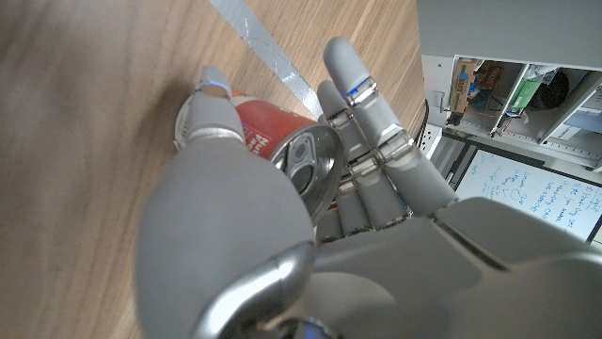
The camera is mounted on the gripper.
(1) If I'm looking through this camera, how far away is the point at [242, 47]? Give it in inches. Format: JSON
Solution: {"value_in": 5.6}
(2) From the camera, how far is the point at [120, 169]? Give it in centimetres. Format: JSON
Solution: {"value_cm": 12.1}
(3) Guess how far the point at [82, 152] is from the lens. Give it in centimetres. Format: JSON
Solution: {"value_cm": 10.7}
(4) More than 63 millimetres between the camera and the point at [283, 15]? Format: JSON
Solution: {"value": true}
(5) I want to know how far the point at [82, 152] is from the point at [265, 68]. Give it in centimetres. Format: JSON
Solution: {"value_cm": 11.9}
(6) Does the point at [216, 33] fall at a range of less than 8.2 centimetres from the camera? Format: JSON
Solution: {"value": false}
